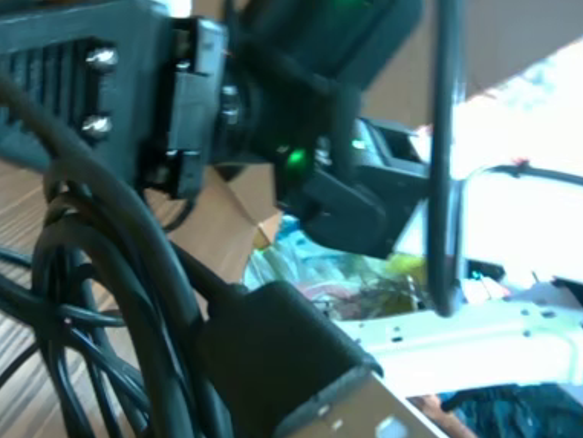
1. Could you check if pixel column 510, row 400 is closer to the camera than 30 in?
no
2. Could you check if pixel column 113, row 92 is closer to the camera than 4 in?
no
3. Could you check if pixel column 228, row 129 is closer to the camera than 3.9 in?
no
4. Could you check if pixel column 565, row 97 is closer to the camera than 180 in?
yes
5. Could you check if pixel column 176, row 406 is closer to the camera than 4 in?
yes
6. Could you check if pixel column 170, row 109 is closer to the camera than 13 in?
yes
